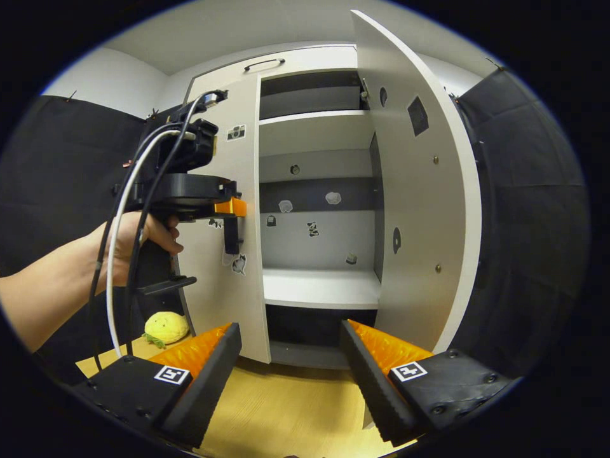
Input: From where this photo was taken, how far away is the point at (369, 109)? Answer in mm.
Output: 375
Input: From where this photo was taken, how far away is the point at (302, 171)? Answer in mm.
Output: 668
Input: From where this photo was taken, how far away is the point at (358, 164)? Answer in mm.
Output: 626
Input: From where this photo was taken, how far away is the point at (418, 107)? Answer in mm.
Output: 135
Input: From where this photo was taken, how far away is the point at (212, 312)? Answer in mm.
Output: 443
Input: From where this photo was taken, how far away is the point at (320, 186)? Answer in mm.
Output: 662
